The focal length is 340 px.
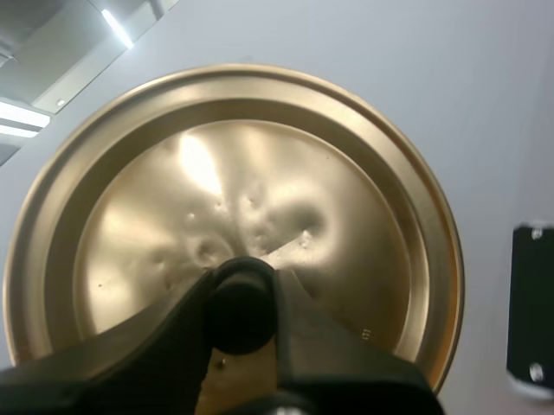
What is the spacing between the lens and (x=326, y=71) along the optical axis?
388 millimetres

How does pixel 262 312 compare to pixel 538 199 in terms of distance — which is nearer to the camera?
pixel 262 312

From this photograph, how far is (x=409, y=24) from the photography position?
400 mm

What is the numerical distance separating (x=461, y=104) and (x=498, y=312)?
0.296m

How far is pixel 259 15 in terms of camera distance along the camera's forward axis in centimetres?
37.4

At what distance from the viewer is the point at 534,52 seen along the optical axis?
0.432 meters

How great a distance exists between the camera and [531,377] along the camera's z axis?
0.497 meters

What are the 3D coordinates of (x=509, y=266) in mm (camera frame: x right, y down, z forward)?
(316, 84, 466)

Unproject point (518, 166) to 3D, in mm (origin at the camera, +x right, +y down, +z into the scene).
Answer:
(317, -54, 448)

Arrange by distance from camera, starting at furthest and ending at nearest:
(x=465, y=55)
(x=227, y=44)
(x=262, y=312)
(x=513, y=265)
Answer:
1. (x=513, y=265)
2. (x=465, y=55)
3. (x=227, y=44)
4. (x=262, y=312)

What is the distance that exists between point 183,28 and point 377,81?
22.9cm

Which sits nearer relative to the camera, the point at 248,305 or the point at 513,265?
the point at 248,305

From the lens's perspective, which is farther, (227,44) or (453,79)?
(453,79)

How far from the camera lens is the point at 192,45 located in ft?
1.201

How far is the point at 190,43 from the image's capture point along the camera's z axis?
1.200 feet

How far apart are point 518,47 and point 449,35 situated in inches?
3.89

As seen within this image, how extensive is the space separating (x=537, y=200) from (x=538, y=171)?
0.039 metres

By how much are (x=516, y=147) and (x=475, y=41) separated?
0.148 m

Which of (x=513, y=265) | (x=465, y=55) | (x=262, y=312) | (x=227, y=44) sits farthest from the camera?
(x=513, y=265)

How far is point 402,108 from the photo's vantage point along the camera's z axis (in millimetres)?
410

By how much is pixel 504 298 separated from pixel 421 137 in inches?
10.39

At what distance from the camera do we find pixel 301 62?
383mm

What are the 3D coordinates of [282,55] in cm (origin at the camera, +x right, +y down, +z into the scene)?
(-0.1, -17.1, 38.0)
